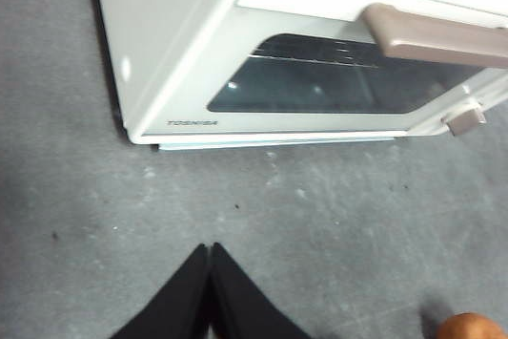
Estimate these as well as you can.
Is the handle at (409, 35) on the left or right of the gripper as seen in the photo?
Hmm, right.
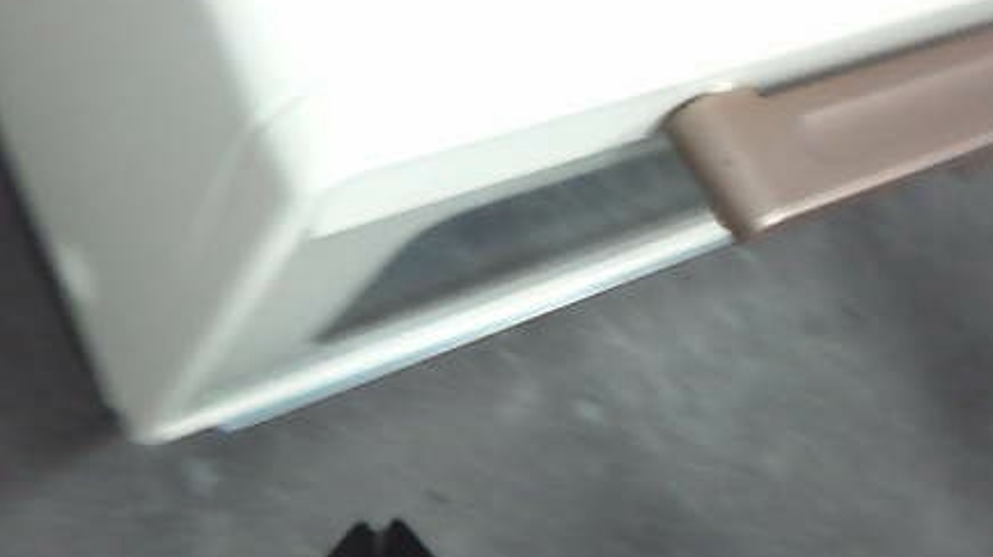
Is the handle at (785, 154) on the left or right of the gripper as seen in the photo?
Hmm, right.
